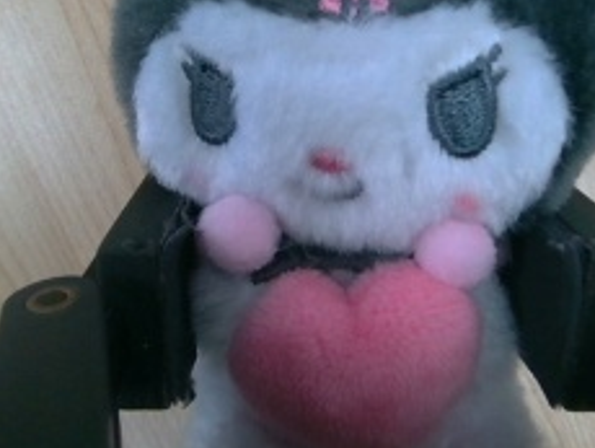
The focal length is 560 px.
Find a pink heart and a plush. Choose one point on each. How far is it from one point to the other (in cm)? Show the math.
Pink heart: at (353, 358), depth ≈ 6.2 cm
Plush: at (376, 22), depth ≈ 6.2 cm
Difference across the image ≈ 3.7 cm
Depth difference = 6.2 - 6.2 = 0.0 cm
Straight-line distance = √(difference across the image² + depth difference²) = √(3.7² + 0.0²) = 3.7 cm
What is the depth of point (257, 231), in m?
0.068
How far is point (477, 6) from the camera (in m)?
0.061
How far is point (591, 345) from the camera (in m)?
0.070
